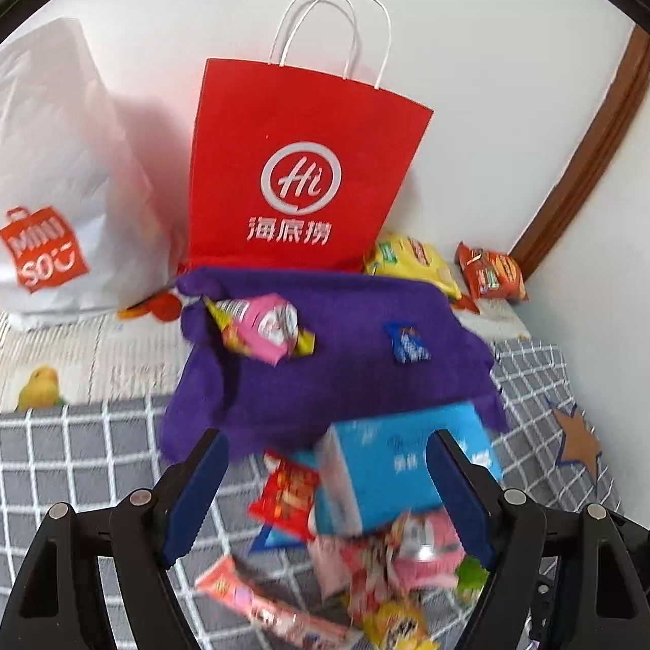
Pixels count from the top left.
### Which way would a fan aimed from the yellow packet at pixel (414, 262) at the pink packet at pixel (261, 326) push the air, left or right as seen by the camera?
left

### Which would hide a smaller part of the camera image when carried close to the lens, the pink packet at pixel (261, 326) or the orange packet at pixel (491, 272)?
the pink packet

